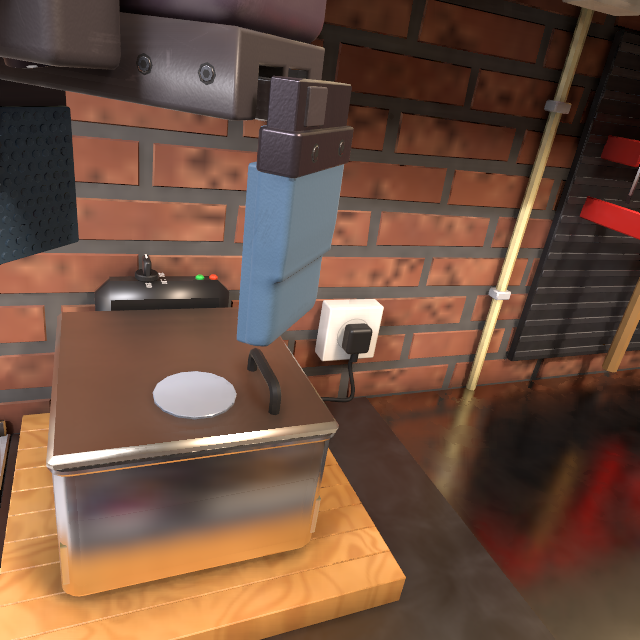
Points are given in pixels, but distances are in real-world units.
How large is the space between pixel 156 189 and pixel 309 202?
1.645ft

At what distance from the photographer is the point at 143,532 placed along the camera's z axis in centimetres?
42.7

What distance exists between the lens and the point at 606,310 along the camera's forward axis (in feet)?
3.167

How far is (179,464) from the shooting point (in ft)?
1.345

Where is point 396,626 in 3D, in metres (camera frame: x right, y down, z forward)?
(0.072, 0.288, 0.502)

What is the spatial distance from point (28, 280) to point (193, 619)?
0.393 m

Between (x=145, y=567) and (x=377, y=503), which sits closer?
(x=145, y=567)

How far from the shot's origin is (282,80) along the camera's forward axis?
12.6cm

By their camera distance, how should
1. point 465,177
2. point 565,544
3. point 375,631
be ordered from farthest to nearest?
point 465,177, point 565,544, point 375,631

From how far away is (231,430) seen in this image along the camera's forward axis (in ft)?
1.386

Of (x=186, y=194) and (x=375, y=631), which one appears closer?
(x=375, y=631)

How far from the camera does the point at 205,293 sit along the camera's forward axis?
24.47 inches

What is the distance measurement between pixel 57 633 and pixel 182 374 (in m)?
0.222

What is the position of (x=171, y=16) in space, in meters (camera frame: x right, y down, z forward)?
(-0.035, -0.071, 0.126)

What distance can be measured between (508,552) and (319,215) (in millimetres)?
576

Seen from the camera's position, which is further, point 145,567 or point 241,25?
point 145,567

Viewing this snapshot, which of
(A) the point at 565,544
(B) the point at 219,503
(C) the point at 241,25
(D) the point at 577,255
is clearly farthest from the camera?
(D) the point at 577,255

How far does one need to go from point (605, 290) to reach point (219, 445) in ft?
2.599

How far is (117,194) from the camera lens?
58.8 centimetres

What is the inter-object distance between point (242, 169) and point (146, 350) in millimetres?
245

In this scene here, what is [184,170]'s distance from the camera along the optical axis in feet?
1.968

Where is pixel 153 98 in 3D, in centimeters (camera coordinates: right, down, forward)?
(-4.1, -5.5, 13.2)

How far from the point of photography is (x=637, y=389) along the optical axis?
1017mm
